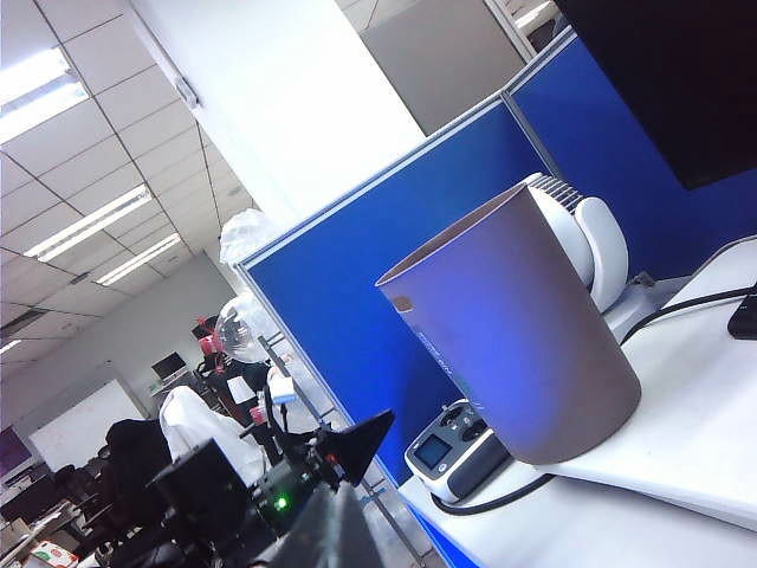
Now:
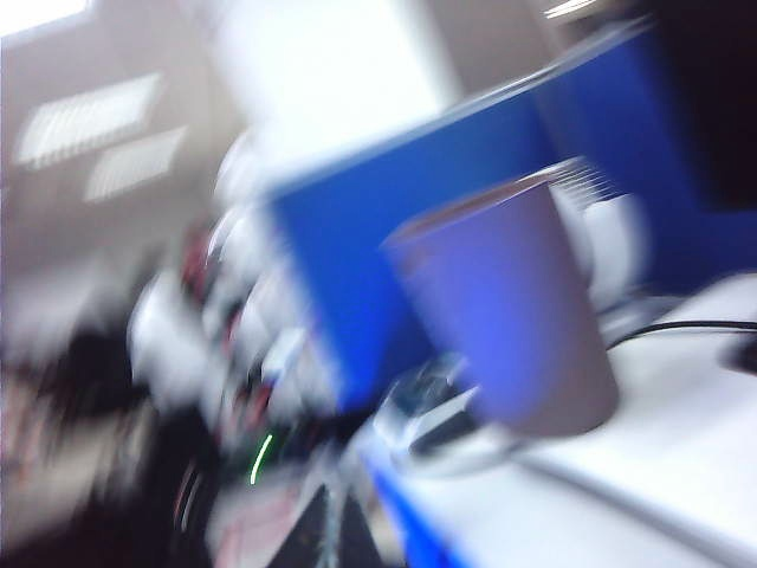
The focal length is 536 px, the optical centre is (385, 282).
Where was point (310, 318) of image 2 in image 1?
[319, 376]
